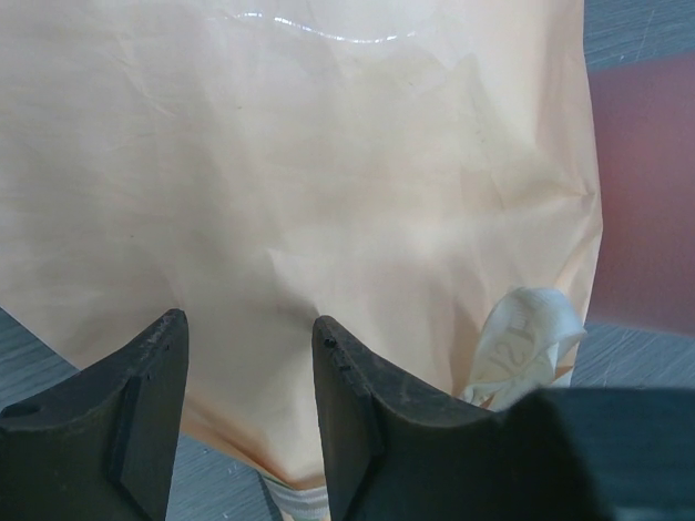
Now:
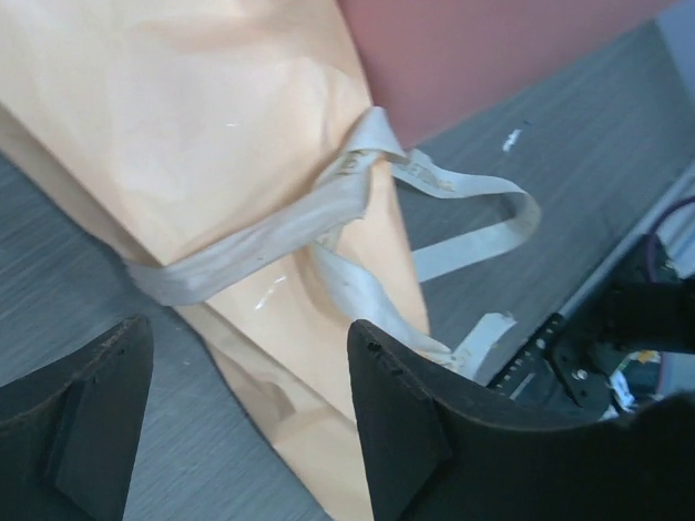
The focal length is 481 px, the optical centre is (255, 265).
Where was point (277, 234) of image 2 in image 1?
hidden
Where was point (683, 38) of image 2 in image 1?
out of view
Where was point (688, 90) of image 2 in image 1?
out of view
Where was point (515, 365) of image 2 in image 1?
out of view
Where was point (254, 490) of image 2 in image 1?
out of view
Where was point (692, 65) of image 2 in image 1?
out of view
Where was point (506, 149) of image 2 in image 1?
hidden
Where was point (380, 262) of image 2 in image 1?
hidden
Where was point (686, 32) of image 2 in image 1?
out of view
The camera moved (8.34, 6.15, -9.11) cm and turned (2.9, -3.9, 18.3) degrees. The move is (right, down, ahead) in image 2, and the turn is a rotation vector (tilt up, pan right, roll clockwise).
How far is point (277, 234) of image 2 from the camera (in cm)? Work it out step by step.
In image 1: hidden, so can't triangulate
Depth by eye ~ 22.0 cm
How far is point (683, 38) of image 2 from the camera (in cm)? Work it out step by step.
In image 1: out of view, so can't triangulate
Depth by eye ~ 52.5 cm
